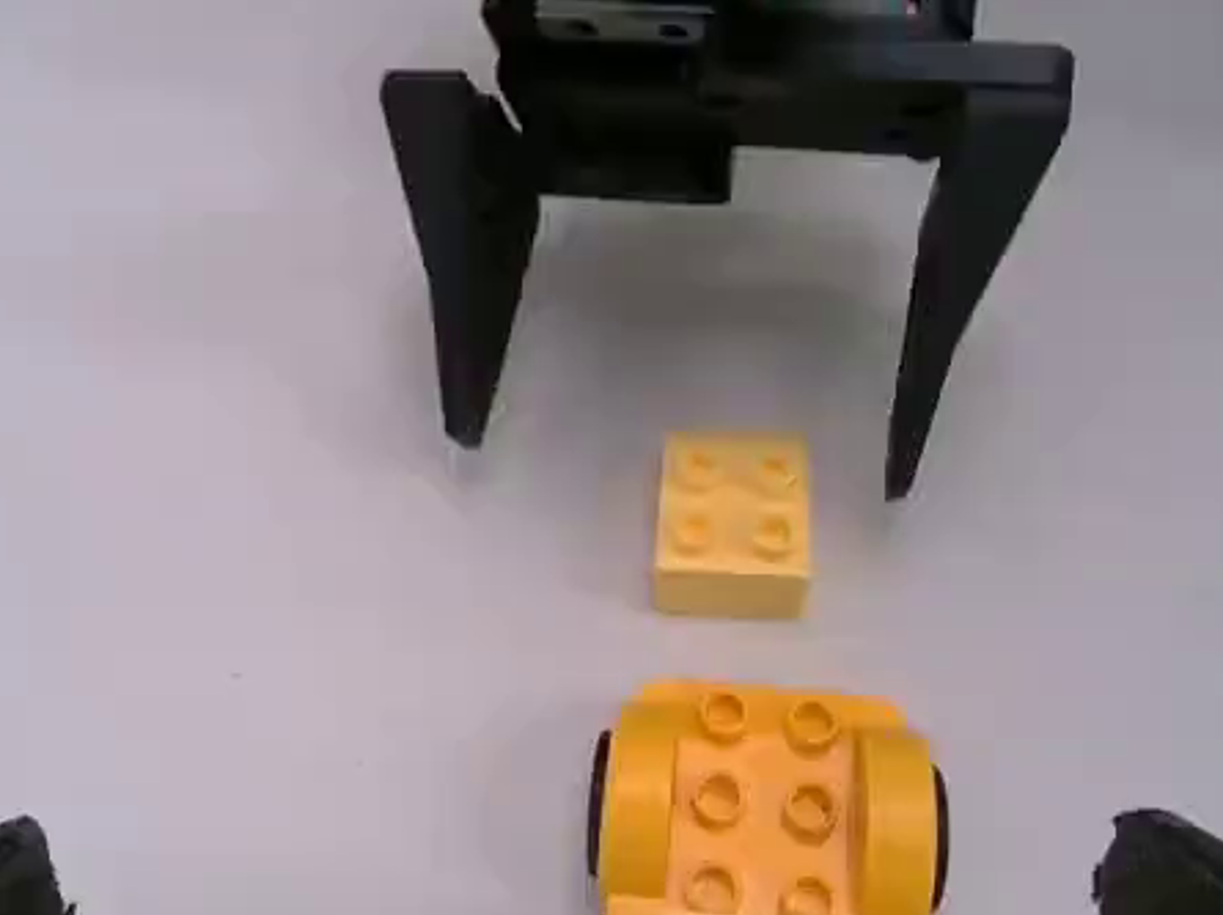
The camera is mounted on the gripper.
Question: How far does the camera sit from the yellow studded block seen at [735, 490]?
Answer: 231 mm

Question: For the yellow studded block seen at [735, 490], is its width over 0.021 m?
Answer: Yes

